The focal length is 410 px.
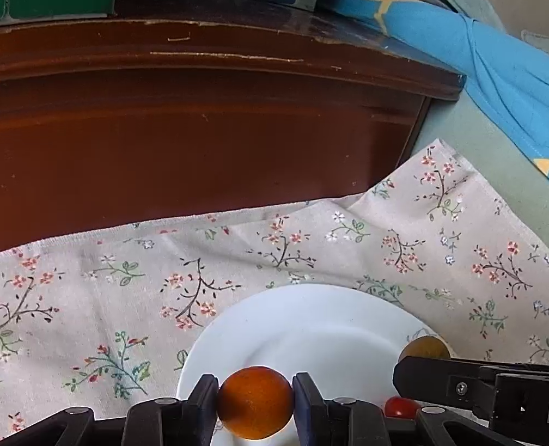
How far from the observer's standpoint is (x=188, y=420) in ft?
0.327

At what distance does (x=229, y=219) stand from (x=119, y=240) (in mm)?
95

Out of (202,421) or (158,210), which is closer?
(202,421)

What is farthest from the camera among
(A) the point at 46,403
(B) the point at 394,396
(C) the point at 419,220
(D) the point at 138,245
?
(C) the point at 419,220

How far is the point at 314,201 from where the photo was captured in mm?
375

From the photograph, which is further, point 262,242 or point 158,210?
point 262,242

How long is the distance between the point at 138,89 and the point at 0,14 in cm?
10.0

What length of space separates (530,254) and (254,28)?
26.9cm

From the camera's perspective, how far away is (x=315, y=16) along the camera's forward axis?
1.313 feet

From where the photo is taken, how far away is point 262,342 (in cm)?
24.6

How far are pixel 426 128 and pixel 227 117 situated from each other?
0.226 m

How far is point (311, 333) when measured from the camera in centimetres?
26.5

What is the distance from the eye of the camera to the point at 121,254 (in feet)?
0.901

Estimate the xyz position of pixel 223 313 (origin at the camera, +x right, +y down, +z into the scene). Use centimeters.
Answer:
(-3.2, 5.6, 24.7)

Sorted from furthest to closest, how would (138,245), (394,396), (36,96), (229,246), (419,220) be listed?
(419,220)
(229,246)
(138,245)
(394,396)
(36,96)

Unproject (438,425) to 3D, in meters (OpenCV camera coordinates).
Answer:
(0.039, 0.046, 0.082)

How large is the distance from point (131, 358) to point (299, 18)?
31.0cm

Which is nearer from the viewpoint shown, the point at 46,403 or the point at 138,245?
the point at 46,403

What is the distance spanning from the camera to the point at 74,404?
0.608 ft

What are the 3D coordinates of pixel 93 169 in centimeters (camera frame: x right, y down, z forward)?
(-12.1, -4.0, 25.5)

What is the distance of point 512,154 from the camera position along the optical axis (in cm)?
31.3

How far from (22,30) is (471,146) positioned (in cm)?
36.7

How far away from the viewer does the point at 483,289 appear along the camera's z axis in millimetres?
337
